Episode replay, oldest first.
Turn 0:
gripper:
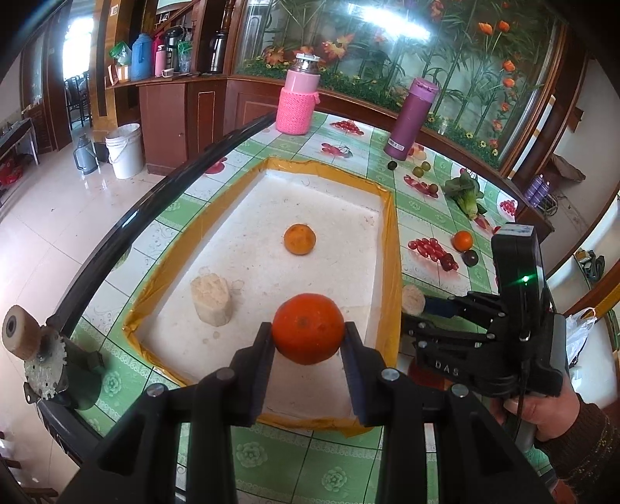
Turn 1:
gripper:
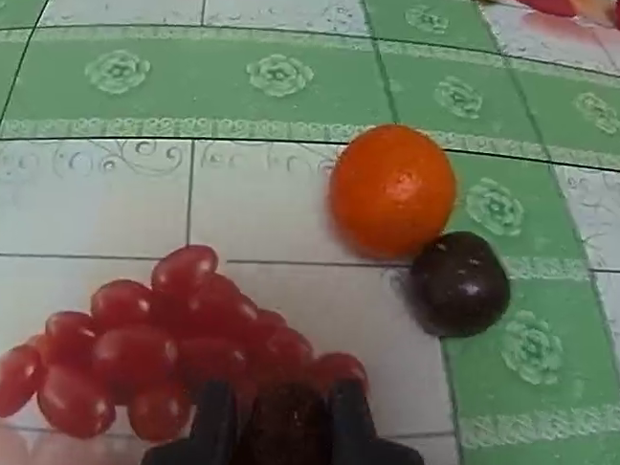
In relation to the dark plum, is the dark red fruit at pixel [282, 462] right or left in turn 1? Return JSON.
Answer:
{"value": "left"}
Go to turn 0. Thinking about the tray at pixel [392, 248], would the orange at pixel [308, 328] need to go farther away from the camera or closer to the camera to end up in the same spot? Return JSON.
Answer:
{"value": "farther"}
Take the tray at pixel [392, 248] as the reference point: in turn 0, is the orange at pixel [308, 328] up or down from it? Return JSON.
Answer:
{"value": "down"}
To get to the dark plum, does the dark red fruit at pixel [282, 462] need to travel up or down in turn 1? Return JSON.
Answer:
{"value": "up"}
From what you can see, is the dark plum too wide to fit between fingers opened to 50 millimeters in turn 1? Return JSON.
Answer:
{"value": false}
